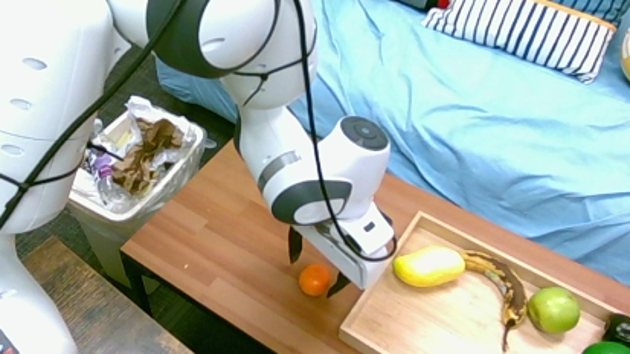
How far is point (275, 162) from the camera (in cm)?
81.3
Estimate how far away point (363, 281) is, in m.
0.93
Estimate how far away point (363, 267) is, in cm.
91.7
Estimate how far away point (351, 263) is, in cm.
93.8
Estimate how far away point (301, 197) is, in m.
0.78
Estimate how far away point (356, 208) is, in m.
0.87
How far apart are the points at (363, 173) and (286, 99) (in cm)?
24.7
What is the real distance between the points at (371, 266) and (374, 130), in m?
0.21
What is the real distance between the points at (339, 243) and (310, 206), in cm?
18.4
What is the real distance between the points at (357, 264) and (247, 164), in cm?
23.7
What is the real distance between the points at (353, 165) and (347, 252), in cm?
19.1
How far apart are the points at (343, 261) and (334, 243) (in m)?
0.03
